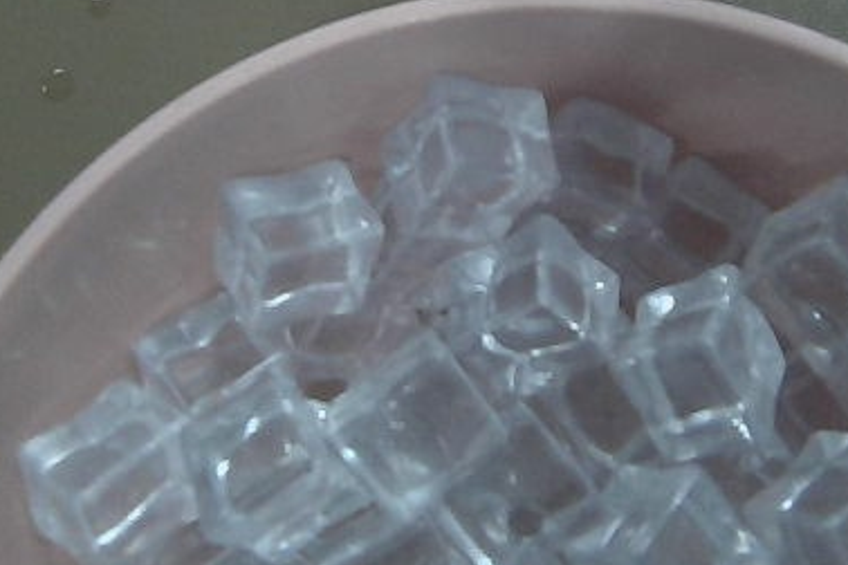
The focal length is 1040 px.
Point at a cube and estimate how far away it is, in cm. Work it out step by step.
Position in the image: (299, 236)
Edges: (215, 261), (382, 228)
Apparent size = √((382 − 215)² + (261 − 228)²) = 170 px
Actual size ≈ 3.0 cm
Distance from the camera = focal length × actual size / apparent size = 1040 × 3.0 / 170 = 18.4 cm
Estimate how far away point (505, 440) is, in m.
0.176
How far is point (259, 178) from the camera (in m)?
0.178
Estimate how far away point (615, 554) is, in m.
0.171
